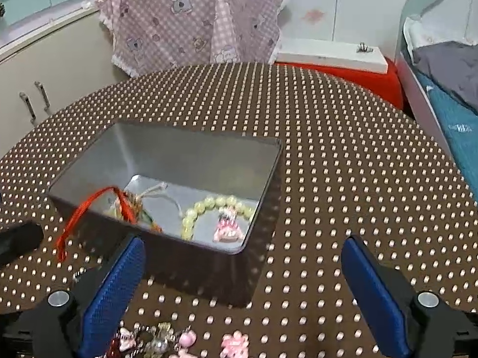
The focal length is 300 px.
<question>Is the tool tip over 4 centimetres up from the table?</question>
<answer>yes</answer>
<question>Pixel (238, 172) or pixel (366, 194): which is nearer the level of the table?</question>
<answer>pixel (366, 194)</answer>
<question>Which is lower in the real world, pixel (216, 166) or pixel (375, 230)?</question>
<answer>pixel (375, 230)</answer>
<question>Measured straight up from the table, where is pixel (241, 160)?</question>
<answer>4.4 centimetres</answer>
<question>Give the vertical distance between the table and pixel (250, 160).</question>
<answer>4.6 centimetres</answer>
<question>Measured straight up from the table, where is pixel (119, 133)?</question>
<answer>5.5 centimetres</answer>
